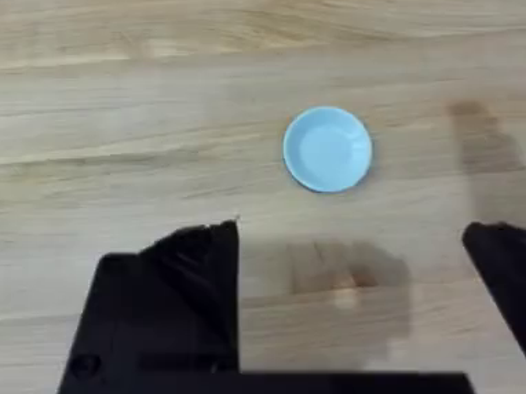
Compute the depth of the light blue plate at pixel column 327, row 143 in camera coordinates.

459 millimeters

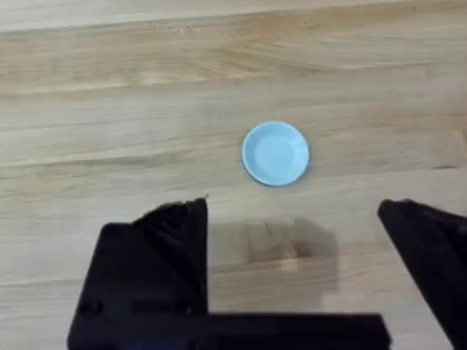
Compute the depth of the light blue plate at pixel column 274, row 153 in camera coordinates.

463 millimeters

